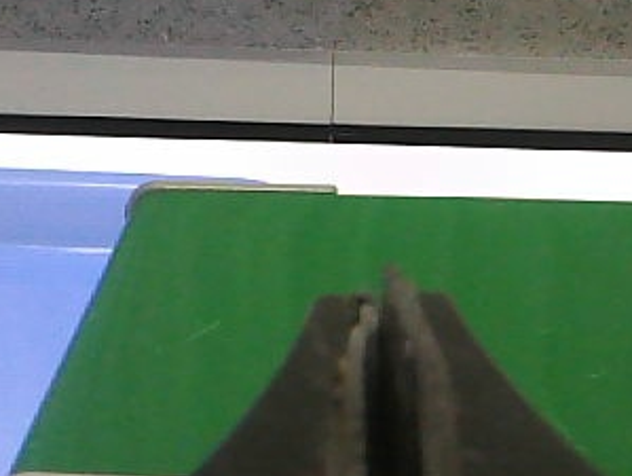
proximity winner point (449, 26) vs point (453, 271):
point (453, 271)
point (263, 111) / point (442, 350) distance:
49.5 centimeters
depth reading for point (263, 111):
58.4 centimeters
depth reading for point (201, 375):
30.9 centimeters
